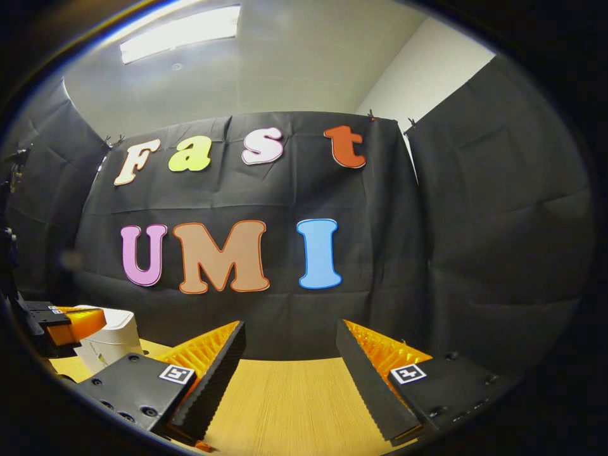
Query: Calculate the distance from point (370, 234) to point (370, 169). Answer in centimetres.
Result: The Euclidean distance from point (370, 234) to point (370, 169) measures 31.5 centimetres.
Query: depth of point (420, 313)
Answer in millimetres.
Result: The estimated depth of point (420, 313) from the camera is 648 millimetres.
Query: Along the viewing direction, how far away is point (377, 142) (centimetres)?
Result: The distance between the lens and point (377, 142) is 84.6 centimetres.
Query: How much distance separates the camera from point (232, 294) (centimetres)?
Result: The range from the camera to point (232, 294) is 64.9 centimetres.
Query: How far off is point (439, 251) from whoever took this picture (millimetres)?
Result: The distance from the camera to point (439, 251) is 666 millimetres.
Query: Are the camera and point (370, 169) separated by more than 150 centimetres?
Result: no
